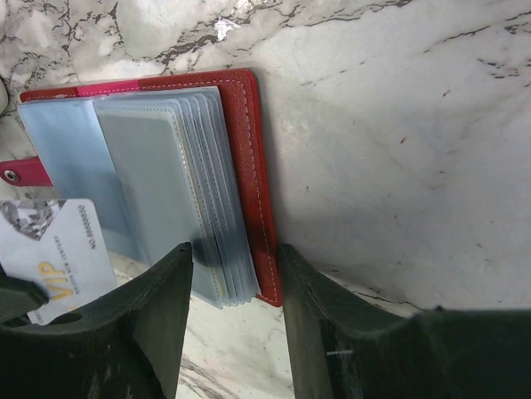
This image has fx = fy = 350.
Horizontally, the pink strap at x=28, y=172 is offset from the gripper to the left.
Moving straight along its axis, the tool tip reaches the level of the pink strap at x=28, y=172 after 8.7 centimeters.
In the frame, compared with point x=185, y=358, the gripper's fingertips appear higher.
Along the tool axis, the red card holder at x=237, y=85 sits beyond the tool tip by 2.7 centimeters.
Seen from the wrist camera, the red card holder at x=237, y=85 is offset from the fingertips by 0.2 centimeters right.
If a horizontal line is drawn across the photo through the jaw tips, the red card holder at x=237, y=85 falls above it.
